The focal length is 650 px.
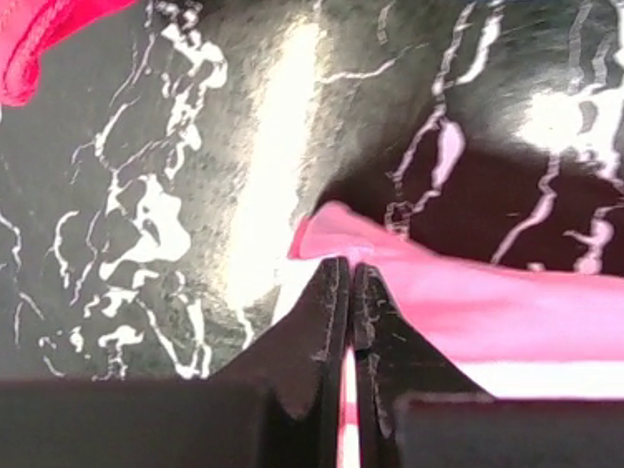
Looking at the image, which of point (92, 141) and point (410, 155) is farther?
point (92, 141)

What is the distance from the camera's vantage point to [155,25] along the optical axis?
0.847ft

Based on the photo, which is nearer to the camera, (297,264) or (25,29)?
(25,29)

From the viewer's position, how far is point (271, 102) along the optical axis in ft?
0.85

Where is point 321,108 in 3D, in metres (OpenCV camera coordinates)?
(0.004, -0.050, 0.256)

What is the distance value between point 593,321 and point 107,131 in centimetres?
20.7

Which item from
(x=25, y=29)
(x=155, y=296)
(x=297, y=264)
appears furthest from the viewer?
(x=155, y=296)

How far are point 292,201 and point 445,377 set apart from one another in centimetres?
19.5

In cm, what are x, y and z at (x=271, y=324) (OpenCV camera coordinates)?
(-0.6, 1.4, 10.3)

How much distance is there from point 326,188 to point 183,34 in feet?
0.28

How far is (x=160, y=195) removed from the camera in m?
0.29

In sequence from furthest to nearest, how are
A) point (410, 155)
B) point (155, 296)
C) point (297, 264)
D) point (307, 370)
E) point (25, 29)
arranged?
point (155, 296) > point (297, 264) > point (410, 155) > point (25, 29) > point (307, 370)

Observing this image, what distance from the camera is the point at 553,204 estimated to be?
0.819 feet

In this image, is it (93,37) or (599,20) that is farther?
(93,37)

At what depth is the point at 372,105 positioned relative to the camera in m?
0.25

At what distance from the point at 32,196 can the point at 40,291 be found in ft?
0.16

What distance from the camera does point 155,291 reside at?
30.6cm

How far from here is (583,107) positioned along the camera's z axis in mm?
233

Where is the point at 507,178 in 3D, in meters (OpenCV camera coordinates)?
(0.077, -0.022, 0.250)

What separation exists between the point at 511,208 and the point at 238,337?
183 millimetres

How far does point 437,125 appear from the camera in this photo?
248mm

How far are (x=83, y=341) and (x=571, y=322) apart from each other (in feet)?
0.75

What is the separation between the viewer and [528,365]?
227 millimetres
